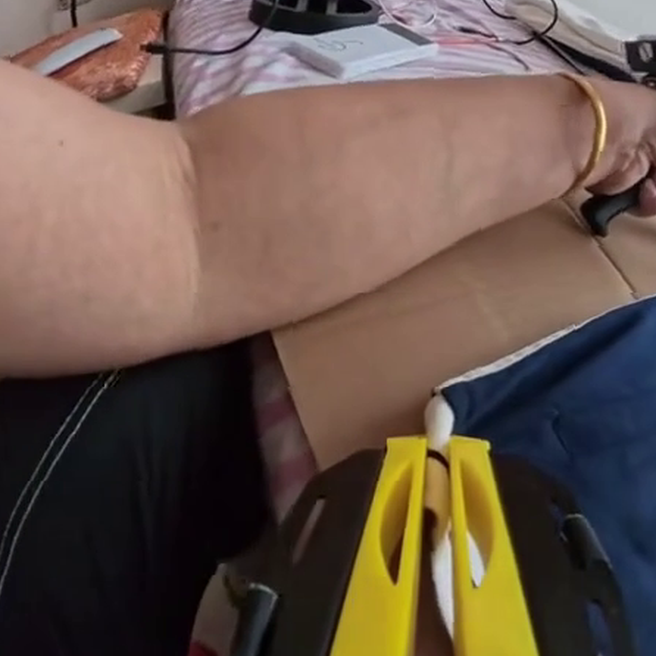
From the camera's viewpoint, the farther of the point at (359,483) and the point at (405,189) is the point at (405,189).
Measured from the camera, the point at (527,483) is 84 millimetres away.
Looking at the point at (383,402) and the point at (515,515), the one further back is the point at (383,402).
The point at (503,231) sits 217 millimetres from the camera.
